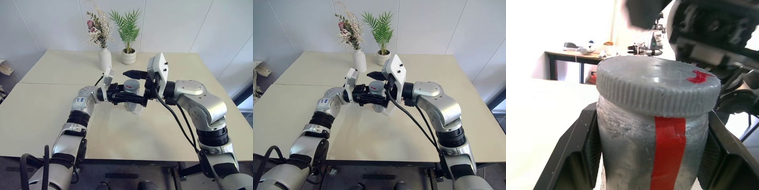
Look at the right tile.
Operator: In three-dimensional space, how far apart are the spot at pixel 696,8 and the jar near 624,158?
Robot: ~9.8 centimeters
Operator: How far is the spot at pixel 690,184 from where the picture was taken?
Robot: ~6.9 centimeters
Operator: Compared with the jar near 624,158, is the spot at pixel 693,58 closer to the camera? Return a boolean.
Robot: False
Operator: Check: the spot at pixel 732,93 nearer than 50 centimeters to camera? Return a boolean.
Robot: True
